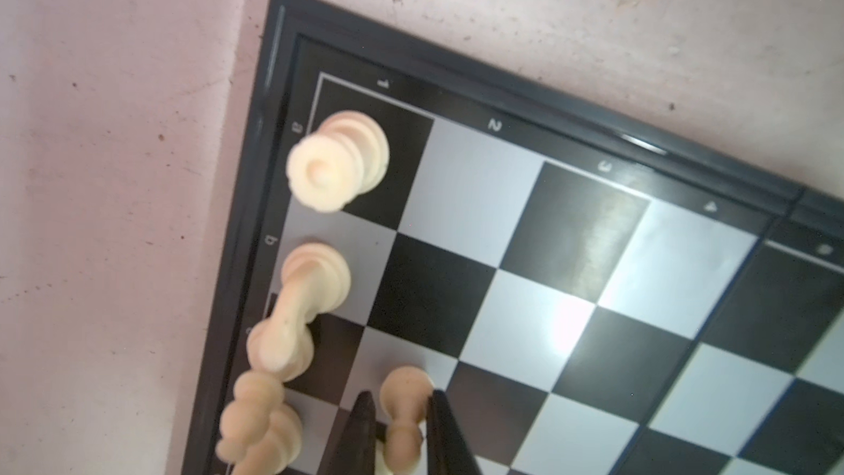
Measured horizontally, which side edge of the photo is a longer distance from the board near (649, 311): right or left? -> left
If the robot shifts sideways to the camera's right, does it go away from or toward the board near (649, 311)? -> toward
